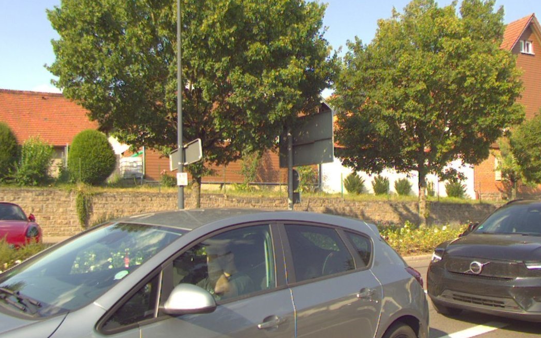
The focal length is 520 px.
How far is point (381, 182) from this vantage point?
31120mm

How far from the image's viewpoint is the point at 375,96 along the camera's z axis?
17.5m

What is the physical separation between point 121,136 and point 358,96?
873 centimetres

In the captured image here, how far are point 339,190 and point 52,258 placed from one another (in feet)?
90.8

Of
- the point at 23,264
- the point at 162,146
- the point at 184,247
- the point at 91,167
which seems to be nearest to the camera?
the point at 184,247

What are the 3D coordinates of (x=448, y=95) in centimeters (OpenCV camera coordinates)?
(735, -289, 2194)

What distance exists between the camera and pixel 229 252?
3.37 metres

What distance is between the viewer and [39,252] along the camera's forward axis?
3552 millimetres

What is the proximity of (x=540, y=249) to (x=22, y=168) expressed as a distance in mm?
20164

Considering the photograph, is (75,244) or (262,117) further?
(262,117)

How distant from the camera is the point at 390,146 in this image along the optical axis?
1855 cm

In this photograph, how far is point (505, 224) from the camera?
8.34 meters

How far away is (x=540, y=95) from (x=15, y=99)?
3952cm

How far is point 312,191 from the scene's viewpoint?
91.5ft

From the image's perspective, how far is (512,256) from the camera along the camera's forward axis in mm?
6026

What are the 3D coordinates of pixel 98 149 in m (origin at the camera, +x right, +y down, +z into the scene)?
(-7.51, -0.81, 22.29)

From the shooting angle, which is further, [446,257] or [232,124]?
[232,124]

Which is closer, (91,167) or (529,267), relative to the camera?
(529,267)

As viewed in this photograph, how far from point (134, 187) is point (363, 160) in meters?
10.4

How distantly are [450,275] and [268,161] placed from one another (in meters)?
22.4

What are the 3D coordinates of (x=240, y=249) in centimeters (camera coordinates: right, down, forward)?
(-20, 51, 335)

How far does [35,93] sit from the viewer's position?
42412 millimetres

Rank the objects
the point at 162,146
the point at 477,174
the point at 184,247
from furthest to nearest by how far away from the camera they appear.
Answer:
the point at 477,174, the point at 162,146, the point at 184,247
